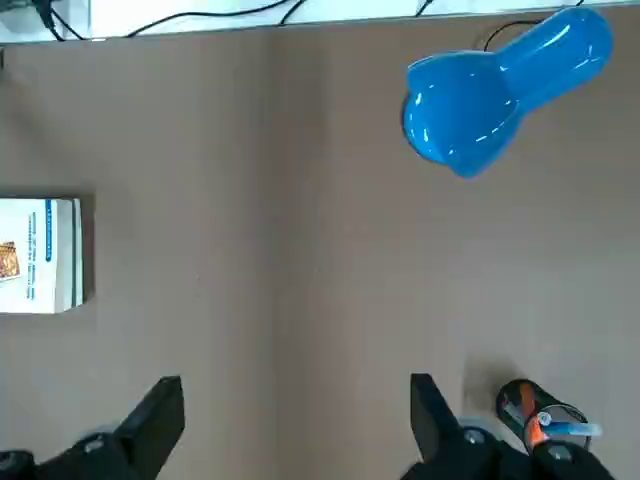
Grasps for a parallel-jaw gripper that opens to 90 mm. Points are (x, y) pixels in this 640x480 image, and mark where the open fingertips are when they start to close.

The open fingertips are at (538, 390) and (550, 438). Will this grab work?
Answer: Yes

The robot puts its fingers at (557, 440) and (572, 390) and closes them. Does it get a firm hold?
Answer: Yes

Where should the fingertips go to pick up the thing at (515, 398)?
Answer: [[549, 389], [563, 439]]

